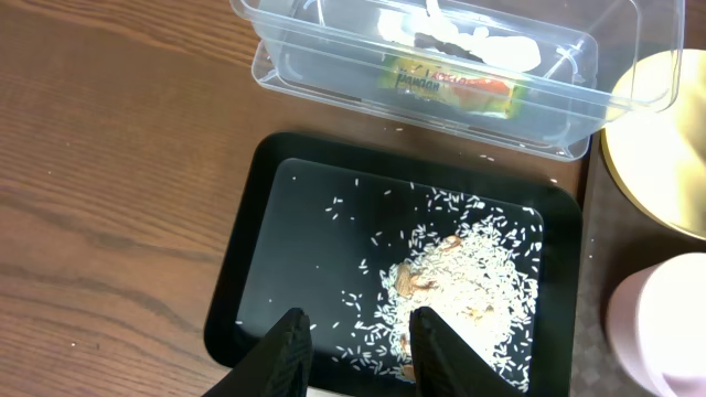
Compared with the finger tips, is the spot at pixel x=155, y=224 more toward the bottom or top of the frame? Top.
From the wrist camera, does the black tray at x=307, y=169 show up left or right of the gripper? Left.
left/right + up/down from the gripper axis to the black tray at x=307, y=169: Left by 4.4 centimetres, down by 4.8 centimetres.
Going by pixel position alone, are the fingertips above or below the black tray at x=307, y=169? Below.
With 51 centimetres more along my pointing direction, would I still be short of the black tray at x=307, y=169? No.
